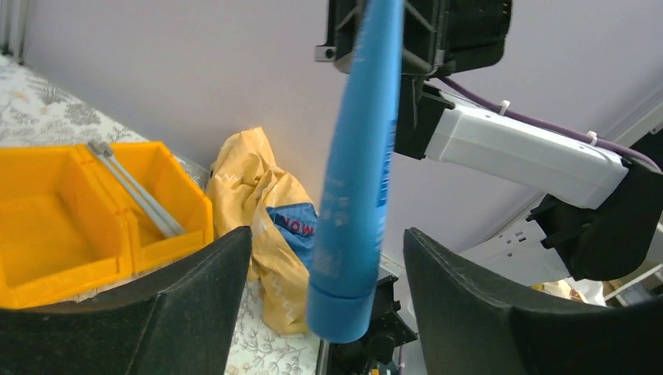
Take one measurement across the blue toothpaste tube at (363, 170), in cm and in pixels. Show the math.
True size: about 2.3 cm
Endpoints: (326, 164), (388, 174)
Size in pixels = sqrt((388 - 326)^2 + (174 - 164)^2) = 63 px
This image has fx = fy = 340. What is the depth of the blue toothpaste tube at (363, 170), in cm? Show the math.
Distance from the camera = focal length * true size / size in pixels = 340 * 2.3 / 63 = 12.4 cm
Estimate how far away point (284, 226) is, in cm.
57.3
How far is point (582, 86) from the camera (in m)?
0.59
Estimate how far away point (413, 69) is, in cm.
19.1
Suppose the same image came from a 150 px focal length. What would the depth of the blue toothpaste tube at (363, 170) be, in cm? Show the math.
Distance from the camera = focal length * true size / size in pixels = 150 * 2.3 / 63 = 5.5 cm
